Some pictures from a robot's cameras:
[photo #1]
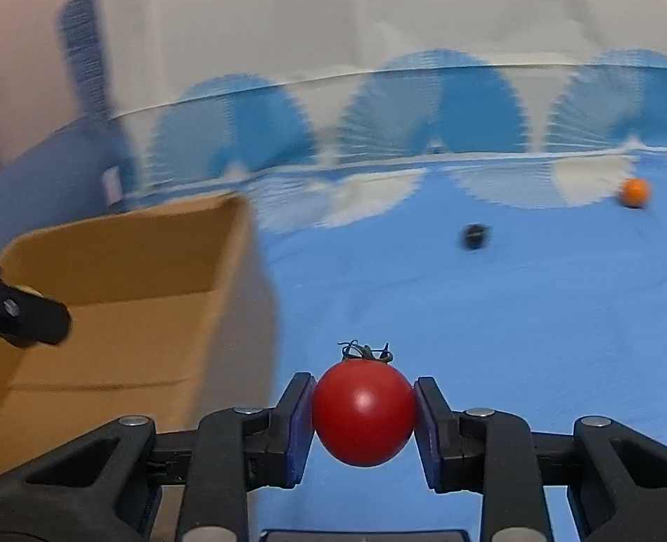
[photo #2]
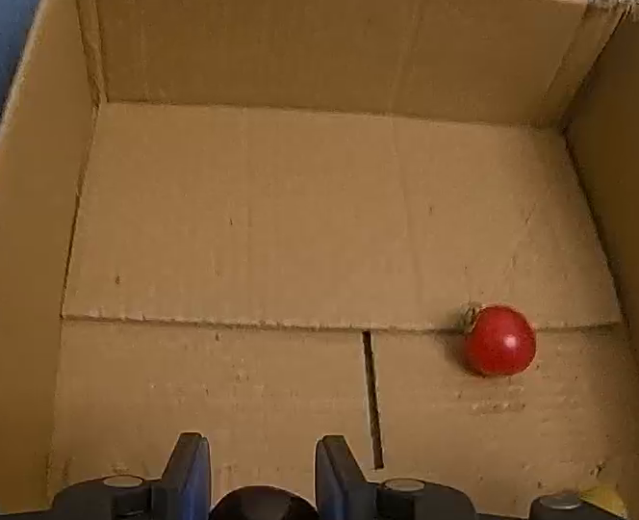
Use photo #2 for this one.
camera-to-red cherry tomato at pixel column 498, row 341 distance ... 29.8 cm.
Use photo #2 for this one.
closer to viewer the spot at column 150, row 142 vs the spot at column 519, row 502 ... The spot at column 519, row 502.
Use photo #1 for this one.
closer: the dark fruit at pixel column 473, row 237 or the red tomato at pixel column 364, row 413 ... The red tomato.
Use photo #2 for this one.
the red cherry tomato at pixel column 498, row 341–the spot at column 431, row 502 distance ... 20.7 cm.
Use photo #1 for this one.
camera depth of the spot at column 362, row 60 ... 68.9 cm.
